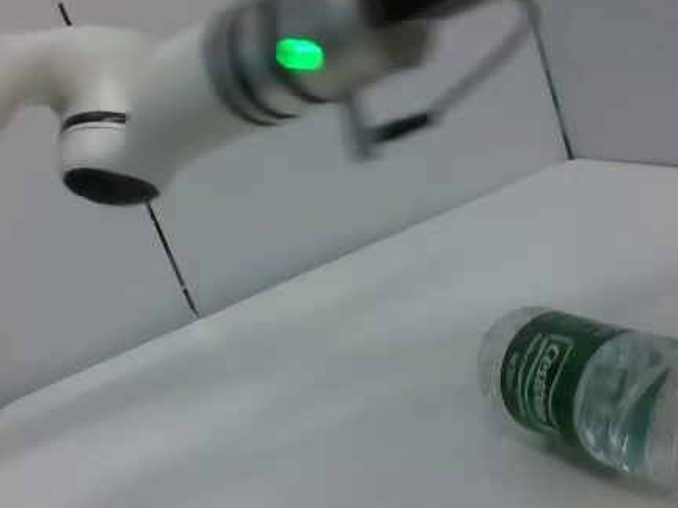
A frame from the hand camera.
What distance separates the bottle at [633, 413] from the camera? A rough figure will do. 39 centimetres, roughly.
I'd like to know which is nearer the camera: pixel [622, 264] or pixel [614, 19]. Pretty sure it's pixel [622, 264].
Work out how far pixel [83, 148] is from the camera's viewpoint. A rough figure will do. 52 centimetres, roughly.
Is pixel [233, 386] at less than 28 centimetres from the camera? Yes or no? No
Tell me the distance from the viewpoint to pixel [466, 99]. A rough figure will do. That's 93 centimetres.
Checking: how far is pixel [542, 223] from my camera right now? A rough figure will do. Estimated at 80 centimetres.
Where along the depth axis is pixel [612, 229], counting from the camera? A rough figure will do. 73 centimetres.
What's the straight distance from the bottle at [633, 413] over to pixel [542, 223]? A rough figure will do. About 42 centimetres apart.
